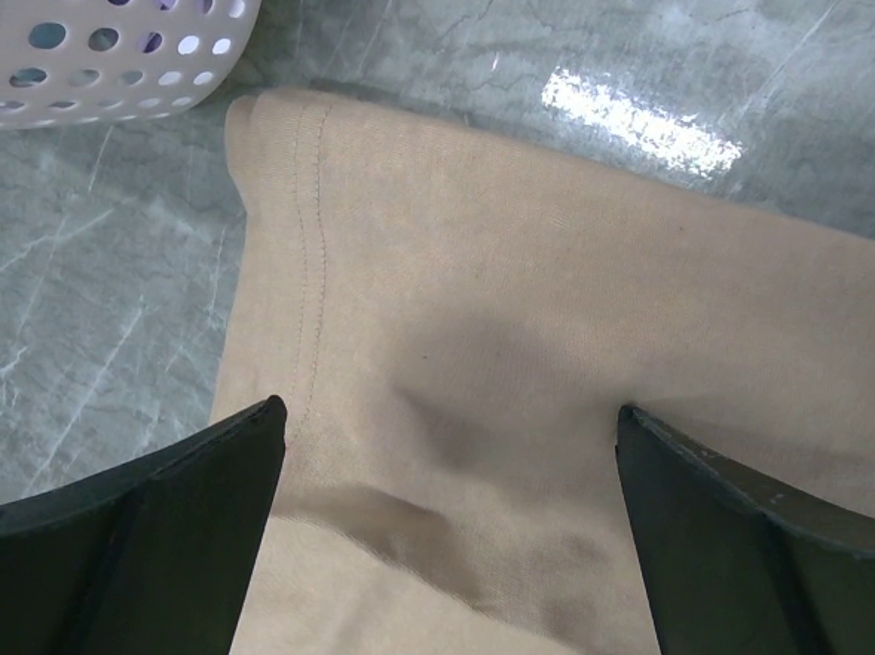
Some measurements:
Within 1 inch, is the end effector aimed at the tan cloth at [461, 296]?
yes
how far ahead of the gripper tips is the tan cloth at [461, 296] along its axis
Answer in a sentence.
The fingertips would draw level with the tan cloth at [461, 296] after a forward move of 29 millimetres.
